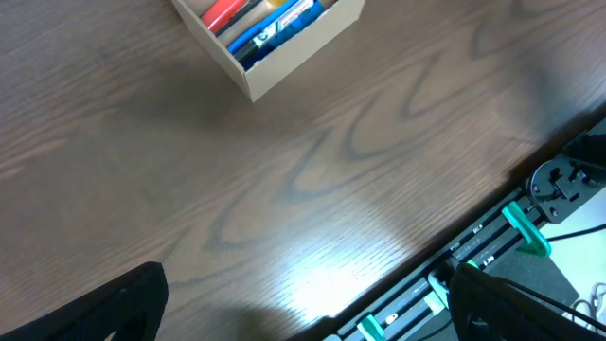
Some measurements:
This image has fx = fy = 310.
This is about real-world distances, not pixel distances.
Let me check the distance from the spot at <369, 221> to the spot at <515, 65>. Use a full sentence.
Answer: The distance of the spot at <369, 221> from the spot at <515, 65> is about 12.1 inches.
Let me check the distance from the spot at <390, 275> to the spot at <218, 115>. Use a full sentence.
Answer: The distance of the spot at <390, 275> from the spot at <218, 115> is about 12.0 inches.
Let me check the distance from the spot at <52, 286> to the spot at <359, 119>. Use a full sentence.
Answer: The distance of the spot at <52, 286> from the spot at <359, 119> is about 17.2 inches.
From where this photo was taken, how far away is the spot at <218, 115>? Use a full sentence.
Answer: In camera coordinates, the spot at <218, 115> has a depth of 15.9 inches.
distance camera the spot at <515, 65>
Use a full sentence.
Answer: From where the picture was taken, the spot at <515, 65> is about 17.2 inches away.
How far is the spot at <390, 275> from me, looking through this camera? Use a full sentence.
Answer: The distance from the camera to the spot at <390, 275> comes out to 15.5 inches.
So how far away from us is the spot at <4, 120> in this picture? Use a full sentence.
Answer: In this image, the depth of the spot at <4, 120> is roughly 15.2 inches.
